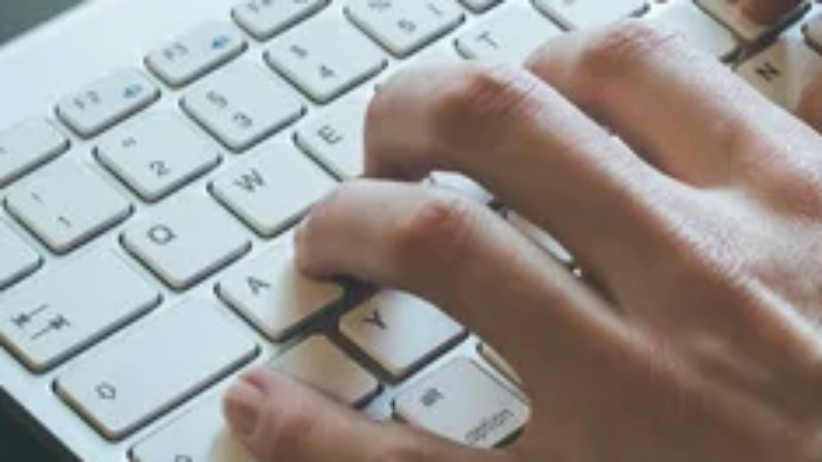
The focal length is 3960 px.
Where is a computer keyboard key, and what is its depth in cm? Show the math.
Location: (155, 365)
Edges: (75, 407), (239, 323)
Apparent size = sqrt((239 - 75)^2 + (407 - 323)^2) = 184 px
Actual size ≈ 2.6 cm
Depth = focal length * actual size / apparent size = 3960 * 2.6 / 184 = 56.0 cm
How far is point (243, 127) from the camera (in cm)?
59.1
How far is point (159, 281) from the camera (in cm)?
57.0
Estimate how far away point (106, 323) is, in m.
0.56
